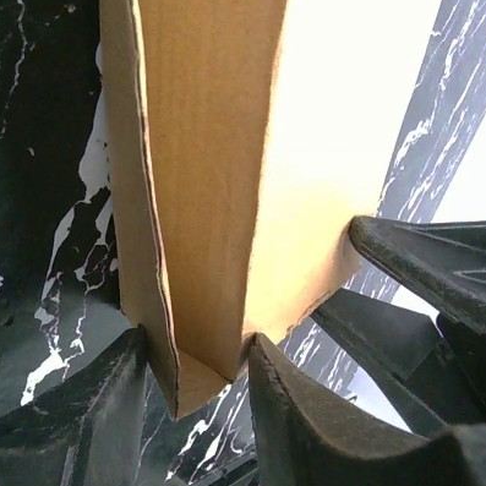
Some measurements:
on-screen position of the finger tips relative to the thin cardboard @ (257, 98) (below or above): below
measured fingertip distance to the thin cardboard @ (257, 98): 7.8 centimeters
